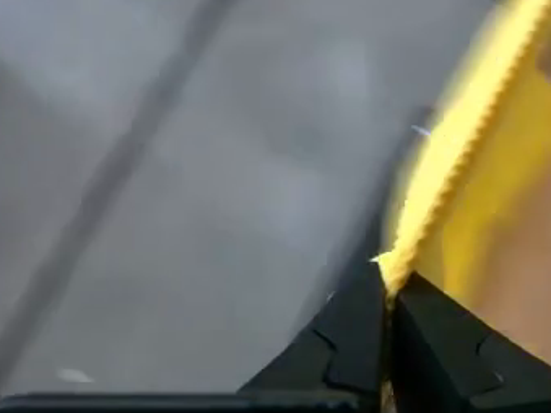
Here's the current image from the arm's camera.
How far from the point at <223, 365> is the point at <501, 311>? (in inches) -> 42 inches
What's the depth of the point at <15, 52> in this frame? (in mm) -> 2234 millimetres
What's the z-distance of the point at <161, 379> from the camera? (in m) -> 1.44 metres
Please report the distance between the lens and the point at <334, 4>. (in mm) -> 1650 millimetres
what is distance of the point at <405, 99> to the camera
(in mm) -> 1415 millimetres
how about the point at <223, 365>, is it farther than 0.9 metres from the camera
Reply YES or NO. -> YES
